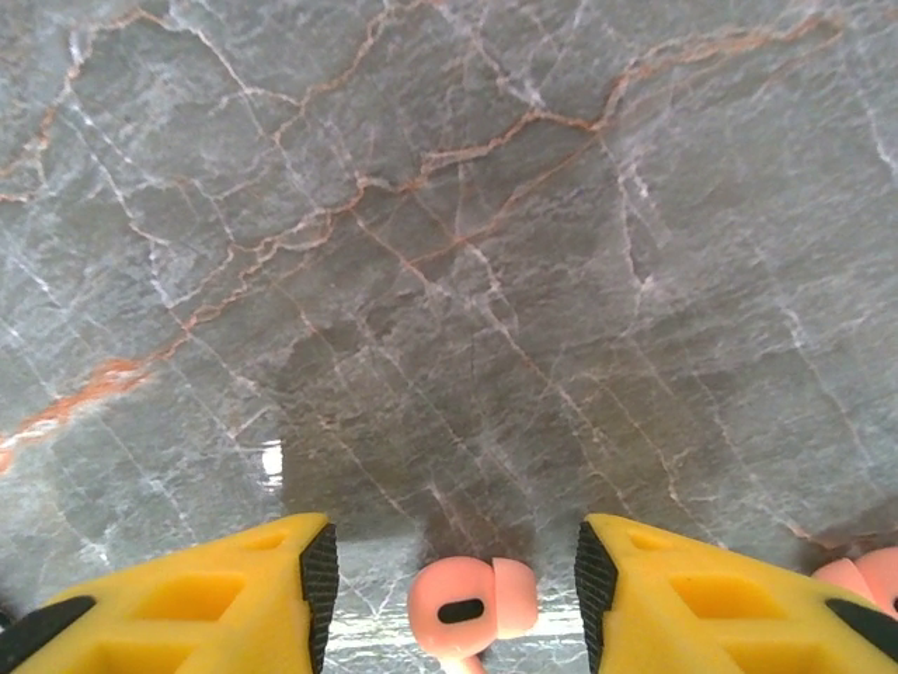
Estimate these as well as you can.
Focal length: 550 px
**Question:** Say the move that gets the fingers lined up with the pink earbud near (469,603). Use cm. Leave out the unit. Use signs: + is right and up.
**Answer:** [0.2, -0.4]

